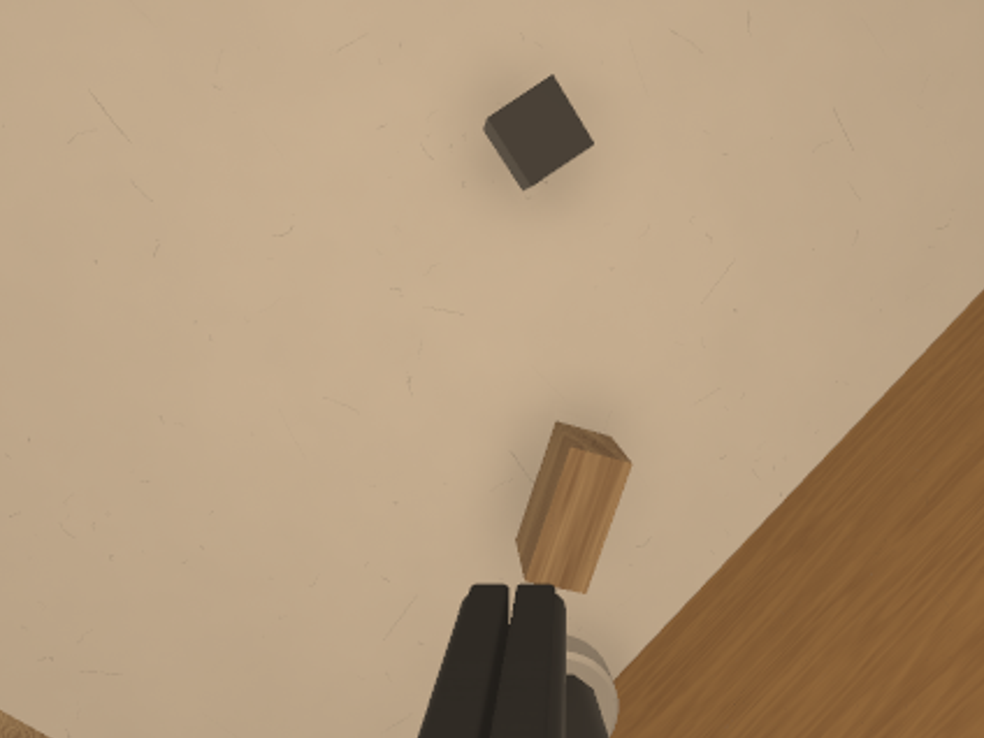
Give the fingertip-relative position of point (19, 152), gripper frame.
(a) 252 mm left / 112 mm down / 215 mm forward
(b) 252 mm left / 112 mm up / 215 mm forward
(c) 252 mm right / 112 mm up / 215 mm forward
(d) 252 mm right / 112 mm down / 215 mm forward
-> (b)
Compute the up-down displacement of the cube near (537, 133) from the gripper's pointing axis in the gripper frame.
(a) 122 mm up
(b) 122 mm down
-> (a)
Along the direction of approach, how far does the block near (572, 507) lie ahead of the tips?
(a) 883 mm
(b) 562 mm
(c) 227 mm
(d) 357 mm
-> (c)
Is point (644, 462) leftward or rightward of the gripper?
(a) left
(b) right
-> (b)
